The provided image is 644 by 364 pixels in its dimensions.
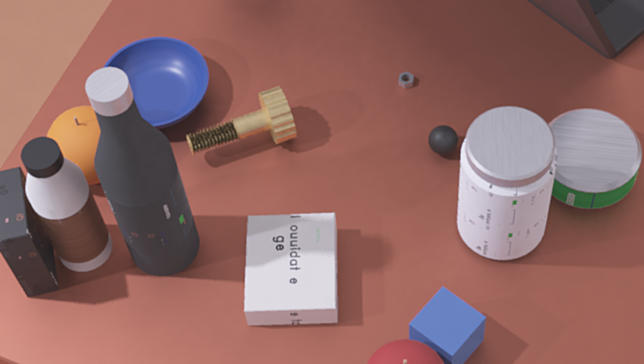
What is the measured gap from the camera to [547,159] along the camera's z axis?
2.987 feet

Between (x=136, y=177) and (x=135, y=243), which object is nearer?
(x=136, y=177)

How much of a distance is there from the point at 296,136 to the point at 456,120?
144 millimetres

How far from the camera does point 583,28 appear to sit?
1066mm

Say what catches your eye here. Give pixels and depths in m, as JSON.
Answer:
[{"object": "jar", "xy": [506, 182], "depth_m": 0.909}, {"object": "box", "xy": [24, 237], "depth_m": 0.946}]

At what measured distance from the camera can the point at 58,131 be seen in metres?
1.038

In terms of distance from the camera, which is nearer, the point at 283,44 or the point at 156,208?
the point at 156,208

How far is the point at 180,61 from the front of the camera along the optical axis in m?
1.131

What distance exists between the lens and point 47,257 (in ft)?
3.297

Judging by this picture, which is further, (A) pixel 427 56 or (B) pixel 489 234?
(A) pixel 427 56

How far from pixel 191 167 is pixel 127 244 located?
0.371 feet

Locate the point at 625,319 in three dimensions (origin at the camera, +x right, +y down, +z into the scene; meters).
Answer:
(0.243, 0.111, 0.976)

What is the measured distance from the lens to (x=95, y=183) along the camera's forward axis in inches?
41.69

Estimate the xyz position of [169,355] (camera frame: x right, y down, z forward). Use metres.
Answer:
(-0.123, 0.141, 0.986)

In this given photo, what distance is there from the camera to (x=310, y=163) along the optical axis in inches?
42.33

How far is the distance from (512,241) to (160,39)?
38.2 centimetres

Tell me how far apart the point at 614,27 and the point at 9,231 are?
570mm

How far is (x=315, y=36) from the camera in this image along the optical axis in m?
1.151
